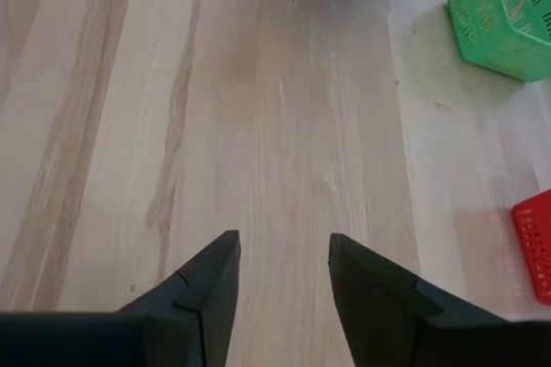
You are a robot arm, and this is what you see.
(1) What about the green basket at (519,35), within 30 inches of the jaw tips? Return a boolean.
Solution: true
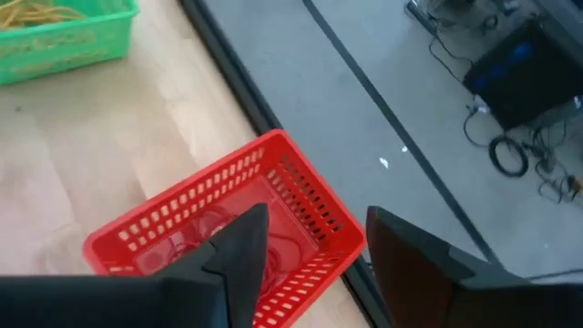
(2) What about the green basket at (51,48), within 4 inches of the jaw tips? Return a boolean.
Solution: false
